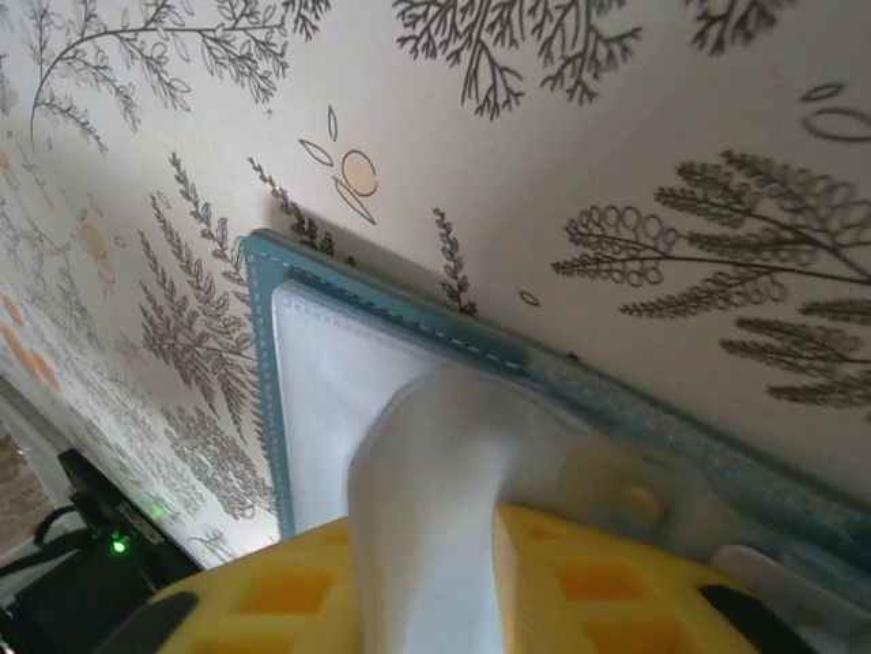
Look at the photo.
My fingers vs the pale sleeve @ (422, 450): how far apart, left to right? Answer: 0.4cm to the left
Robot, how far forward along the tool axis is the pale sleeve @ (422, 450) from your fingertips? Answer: Approx. 0.6cm
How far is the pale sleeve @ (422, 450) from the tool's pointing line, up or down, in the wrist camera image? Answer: 1.2cm up
